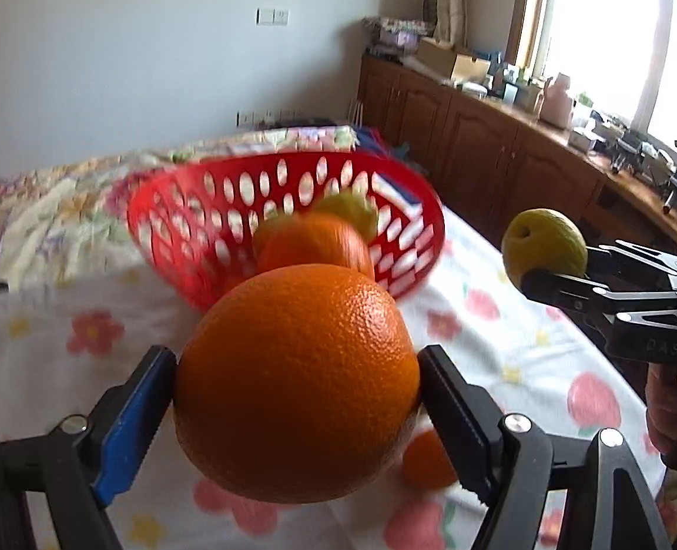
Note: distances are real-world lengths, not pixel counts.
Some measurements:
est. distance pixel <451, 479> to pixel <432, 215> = 20.1cm
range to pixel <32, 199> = 74.4cm
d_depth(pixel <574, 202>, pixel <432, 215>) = 78.9cm
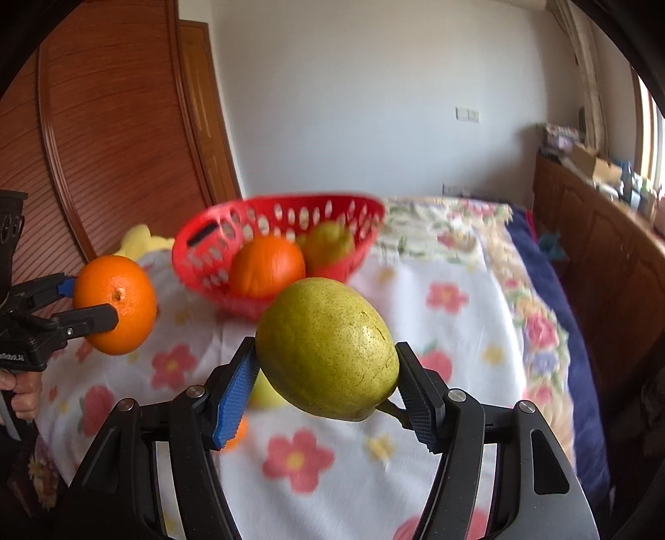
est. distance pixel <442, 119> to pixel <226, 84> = 175.9cm
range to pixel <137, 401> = 20.0cm
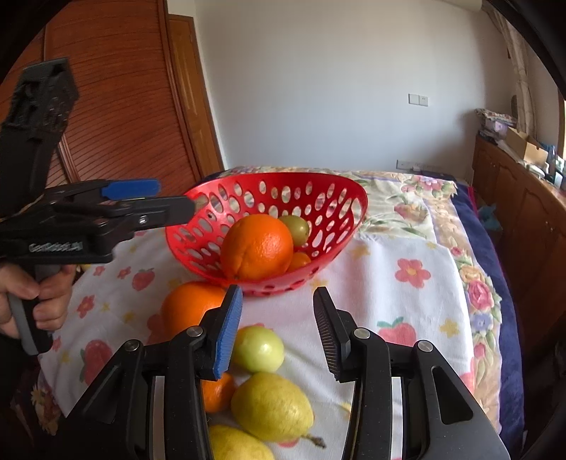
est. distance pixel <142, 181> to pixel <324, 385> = 25.8cm
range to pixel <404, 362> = 6.1cm
